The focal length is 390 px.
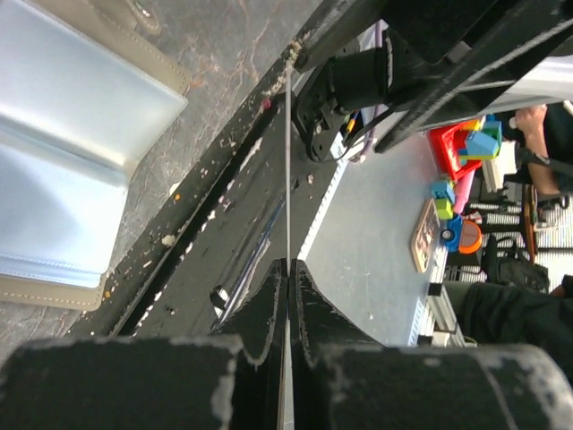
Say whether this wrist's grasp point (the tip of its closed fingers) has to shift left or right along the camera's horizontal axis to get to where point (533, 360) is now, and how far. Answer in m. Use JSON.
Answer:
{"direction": "right", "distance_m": 0.020}

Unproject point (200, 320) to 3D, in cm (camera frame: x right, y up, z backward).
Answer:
(-6.4, -7.9, -29.2)

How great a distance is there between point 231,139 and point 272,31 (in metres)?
0.126

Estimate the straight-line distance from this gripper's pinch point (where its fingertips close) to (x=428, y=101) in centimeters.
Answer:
8.1

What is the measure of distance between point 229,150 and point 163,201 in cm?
8.6

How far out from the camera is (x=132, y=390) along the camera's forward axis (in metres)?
0.031

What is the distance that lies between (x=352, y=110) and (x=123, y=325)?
332 mm

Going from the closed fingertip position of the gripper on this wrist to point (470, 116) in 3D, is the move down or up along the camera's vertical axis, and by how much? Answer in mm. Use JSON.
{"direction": "up", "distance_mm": 68}

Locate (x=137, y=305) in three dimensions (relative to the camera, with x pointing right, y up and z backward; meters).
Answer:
(-0.098, -0.059, -0.257)

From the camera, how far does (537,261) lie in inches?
130.89

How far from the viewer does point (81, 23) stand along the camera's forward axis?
17.7cm

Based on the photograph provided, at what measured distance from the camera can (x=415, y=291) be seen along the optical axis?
0.680 metres

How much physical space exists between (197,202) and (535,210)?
3.452 meters

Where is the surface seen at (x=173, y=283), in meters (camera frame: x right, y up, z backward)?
(-0.080, -0.048, -0.274)

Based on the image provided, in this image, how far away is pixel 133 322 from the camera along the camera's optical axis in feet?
0.822

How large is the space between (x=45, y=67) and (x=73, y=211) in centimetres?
7.3

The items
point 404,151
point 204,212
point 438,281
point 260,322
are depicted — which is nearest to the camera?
point 260,322

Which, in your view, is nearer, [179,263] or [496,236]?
[179,263]

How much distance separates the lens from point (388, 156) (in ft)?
1.967

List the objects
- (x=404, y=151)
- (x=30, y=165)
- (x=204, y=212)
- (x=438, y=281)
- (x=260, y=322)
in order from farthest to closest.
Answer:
(x=438, y=281) → (x=404, y=151) → (x=204, y=212) → (x=30, y=165) → (x=260, y=322)

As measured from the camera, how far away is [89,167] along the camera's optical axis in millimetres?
216

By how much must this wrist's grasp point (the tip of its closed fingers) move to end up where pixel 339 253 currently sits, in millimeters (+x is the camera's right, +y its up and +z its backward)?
(63, -27, -314)

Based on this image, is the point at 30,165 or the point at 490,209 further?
the point at 490,209

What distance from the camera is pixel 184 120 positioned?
287 mm

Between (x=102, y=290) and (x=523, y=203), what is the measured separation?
3516 millimetres

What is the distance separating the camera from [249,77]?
0.347m

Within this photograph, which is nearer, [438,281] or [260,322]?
[260,322]
